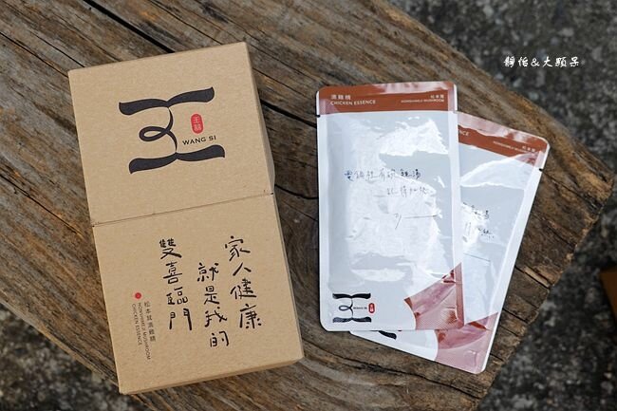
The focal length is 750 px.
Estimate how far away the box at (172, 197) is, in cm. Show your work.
Endpoints: (158, 55), (211, 378)
Physical span ≈ 21.5 cm
Span in the image = √((211 − 158)² + (378 − 55)²) = 327 px
Depth = focal length × physical span ÷ span in the image = 750 × 21.5 ÷ 327 = 49.3 cm
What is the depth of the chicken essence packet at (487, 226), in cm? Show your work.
Endpoints: (492, 121), (416, 356)
Physical span ≈ 17.2 cm
Span in the image = √((492 − 416)² + (356 − 121)²) = 247 px
Depth = focal length × physical span ÷ span in the image = 750 × 17.2 ÷ 247 = 52.2 cm
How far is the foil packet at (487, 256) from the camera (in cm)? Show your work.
Endpoints: (492, 121), (416, 356)
Physical span ≈ 17.2 cm
Span in the image = √((492 − 416)² + (356 − 121)²) = 247 px
Depth = focal length × physical span ÷ span in the image = 750 × 17.2 ÷ 247 = 52.2 cm
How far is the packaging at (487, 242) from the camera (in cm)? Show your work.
Endpoints: (492, 121), (416, 356)
Physical span ≈ 17.2 cm
Span in the image = √((492 − 416)² + (356 − 121)²) = 247 px
Depth = focal length × physical span ÷ span in the image = 750 × 17.2 ÷ 247 = 52.2 cm
